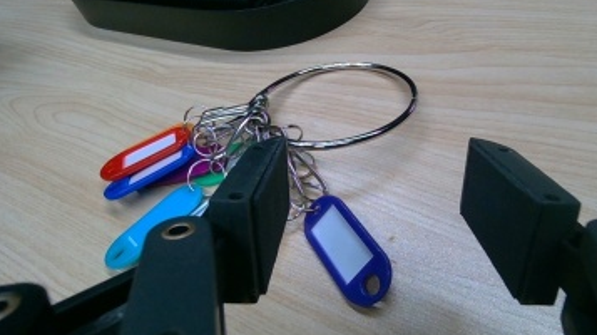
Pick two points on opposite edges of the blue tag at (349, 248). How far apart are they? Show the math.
True span ≈ 2.1 cm
Endpoints: (325, 266), (369, 235)
Span in pixels = sqrt((369 - 325)^2 + (266 - 235)^2) = 54 px
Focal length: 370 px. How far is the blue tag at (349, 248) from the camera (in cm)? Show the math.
Distance from the camera = focal length * true span / span in pixels = 370 * 2.1 / 54 = 14.4 cm
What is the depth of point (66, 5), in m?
0.36
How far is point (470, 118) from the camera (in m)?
0.18
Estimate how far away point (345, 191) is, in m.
0.16
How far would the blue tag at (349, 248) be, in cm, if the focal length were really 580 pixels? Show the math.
Distance from the camera = focal length * true span / span in pixels = 580 * 2.1 / 54 = 22.6 cm
